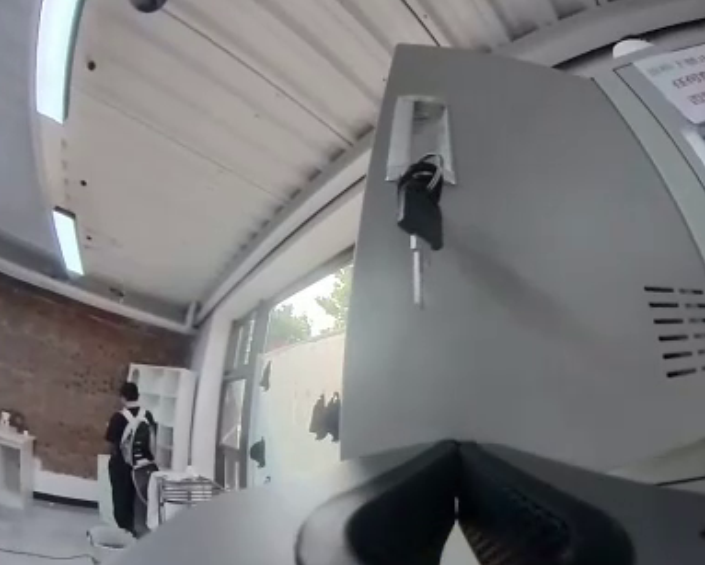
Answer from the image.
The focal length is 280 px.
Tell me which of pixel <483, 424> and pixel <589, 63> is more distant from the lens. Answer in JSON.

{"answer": "pixel <589, 63>"}

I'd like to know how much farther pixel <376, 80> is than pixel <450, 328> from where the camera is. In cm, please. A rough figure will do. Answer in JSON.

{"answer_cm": 114}

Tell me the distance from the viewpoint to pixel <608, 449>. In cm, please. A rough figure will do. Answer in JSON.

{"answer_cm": 8}

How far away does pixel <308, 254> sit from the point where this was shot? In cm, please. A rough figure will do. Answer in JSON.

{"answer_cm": 215}

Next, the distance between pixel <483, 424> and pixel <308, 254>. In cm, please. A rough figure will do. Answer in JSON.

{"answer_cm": 210}

